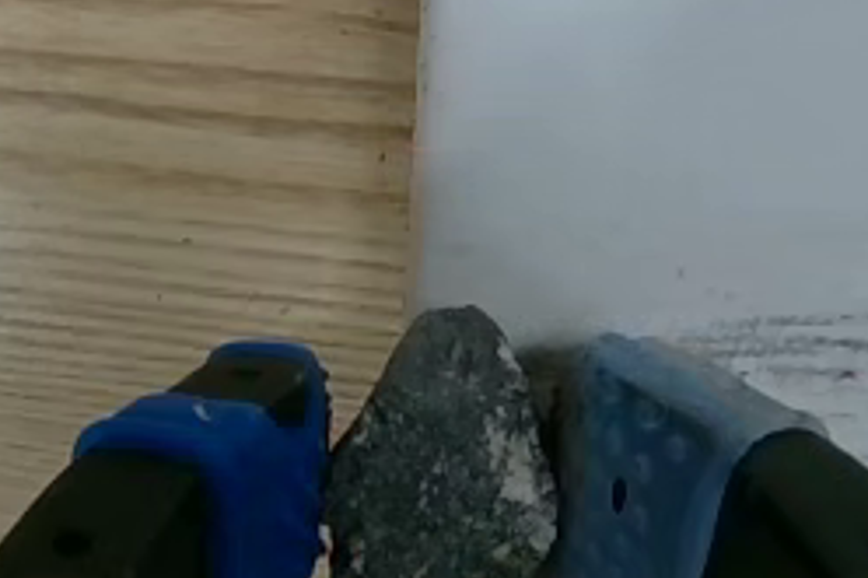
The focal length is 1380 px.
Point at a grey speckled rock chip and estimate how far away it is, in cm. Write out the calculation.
Pixel: (439, 478)
Edge pixels: (330, 472), (551, 472)
Size in pixels = 551 - 330 = 221 px
Actual size ≈ 2.1 cm
Distance = focal length · actual size / size in pixels = 1380 · 2.1 / 221 = 13.1 cm
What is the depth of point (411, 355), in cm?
12.4
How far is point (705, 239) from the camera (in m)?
0.109
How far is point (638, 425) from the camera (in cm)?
11.5
